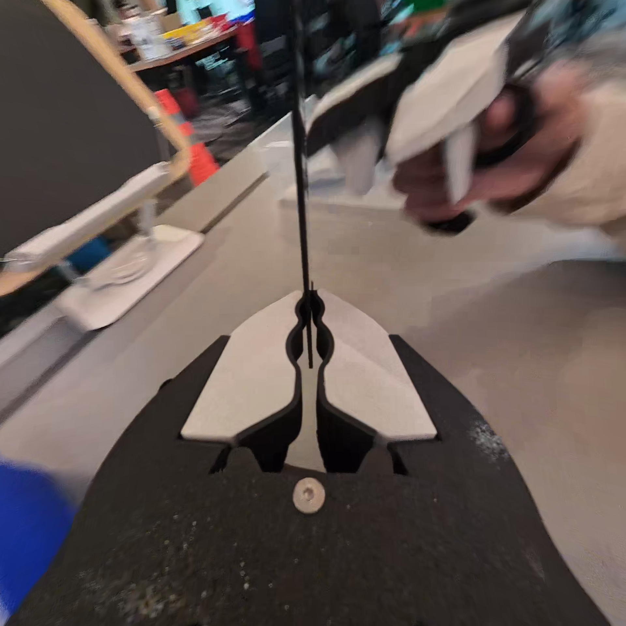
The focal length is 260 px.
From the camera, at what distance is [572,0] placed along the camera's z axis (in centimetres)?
297.3

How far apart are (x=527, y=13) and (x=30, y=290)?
2.264 metres

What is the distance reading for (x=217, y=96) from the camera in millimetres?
4444

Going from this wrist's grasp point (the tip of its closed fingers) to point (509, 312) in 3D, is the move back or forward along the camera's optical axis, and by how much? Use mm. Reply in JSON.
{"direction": "forward", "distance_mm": 119}

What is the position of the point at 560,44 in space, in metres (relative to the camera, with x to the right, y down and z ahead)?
(2.619, -2.843, 2.778)

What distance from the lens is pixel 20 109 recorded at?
11.21 inches

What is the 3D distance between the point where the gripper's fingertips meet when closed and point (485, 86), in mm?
110

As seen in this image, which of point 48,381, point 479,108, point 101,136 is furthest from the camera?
point 48,381

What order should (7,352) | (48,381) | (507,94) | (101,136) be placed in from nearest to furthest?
(507,94)
(101,136)
(48,381)
(7,352)

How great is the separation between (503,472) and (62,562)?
0.084 metres

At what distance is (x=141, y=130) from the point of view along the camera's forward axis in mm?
351

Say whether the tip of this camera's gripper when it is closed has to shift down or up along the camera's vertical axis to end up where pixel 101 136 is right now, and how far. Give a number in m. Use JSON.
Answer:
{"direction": "up", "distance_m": 0.209}

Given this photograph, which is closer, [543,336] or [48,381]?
[543,336]

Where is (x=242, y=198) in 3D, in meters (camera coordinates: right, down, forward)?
(-0.145, -0.237, 0.543)

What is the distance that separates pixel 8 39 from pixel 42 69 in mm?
34

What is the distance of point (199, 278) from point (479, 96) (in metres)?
0.393

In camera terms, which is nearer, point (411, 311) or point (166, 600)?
point (166, 600)

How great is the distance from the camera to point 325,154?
39.5 centimetres

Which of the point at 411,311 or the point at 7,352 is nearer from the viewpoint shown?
the point at 411,311

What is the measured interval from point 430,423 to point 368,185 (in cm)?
16.0

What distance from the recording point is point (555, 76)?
14.2cm

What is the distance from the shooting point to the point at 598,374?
0.213 meters

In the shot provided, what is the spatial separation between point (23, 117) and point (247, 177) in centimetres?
37.0

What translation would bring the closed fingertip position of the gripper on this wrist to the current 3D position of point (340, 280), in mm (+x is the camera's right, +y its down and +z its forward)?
(37, -32, 197)

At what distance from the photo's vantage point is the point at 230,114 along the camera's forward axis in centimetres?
359.4

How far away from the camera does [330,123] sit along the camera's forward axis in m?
0.130

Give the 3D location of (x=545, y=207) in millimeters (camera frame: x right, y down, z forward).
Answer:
(185, -84, 209)
